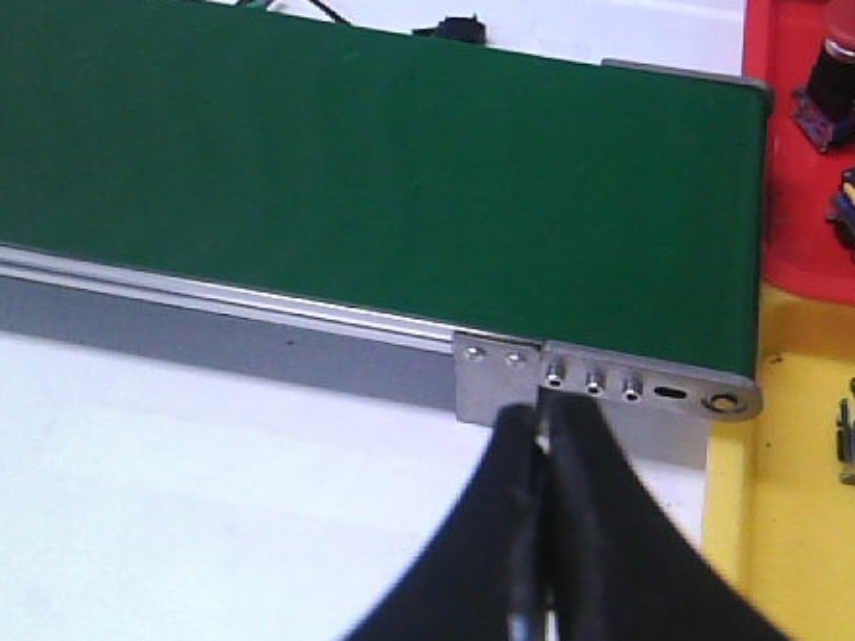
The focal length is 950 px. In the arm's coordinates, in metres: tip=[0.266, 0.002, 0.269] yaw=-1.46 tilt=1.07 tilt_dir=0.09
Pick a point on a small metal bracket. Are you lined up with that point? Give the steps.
Small metal bracket: pixel (499, 372)
Where the gripper would land if lowered straight down: below the picture
Offset right in the picture ≈ -0.015 m
Offset up in the picture ≈ 0.136 m
Picture right, in the arm's axes = (cos(yaw), sin(yaw)) = (cos(-1.46), sin(-1.46)) = (0.111, -0.994)
Picture up, in the arm's axes = (-sin(yaw), cos(yaw)) = (0.994, 0.111)
Move = offset right × picture right + offset up × picture up = -0.015 × (0.111, -0.994) + 0.136 × (0.994, 0.111) = (0.134, 0.030) m
Target = tip + move = (0.266, 0.002) + (0.134, 0.030) = (0.400, 0.032) m
Length of the move = √(0.134² + 0.030²) = 0.137 m
Lined up (within 0.02 m)? 0.137 ≥ 0.02, so no
